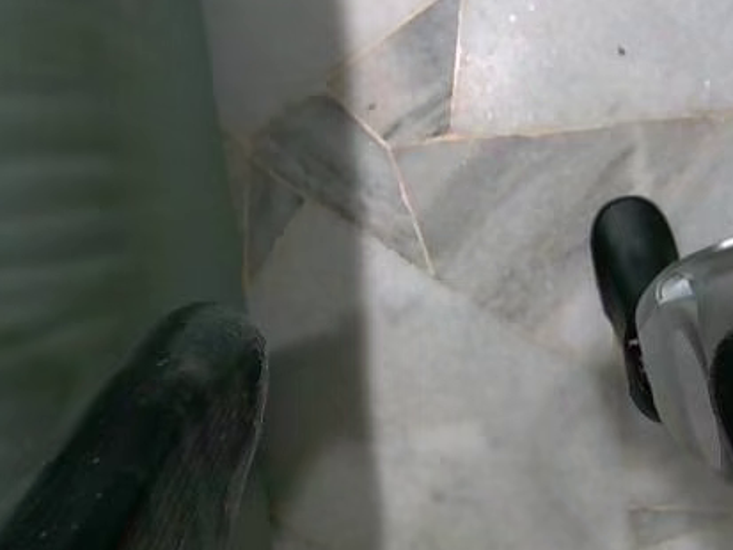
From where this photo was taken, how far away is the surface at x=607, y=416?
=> 24.2 inches
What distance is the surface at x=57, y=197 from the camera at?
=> 11.6 inches
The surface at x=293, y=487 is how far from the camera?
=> 27.3 inches
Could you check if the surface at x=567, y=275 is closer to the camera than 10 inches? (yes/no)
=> no
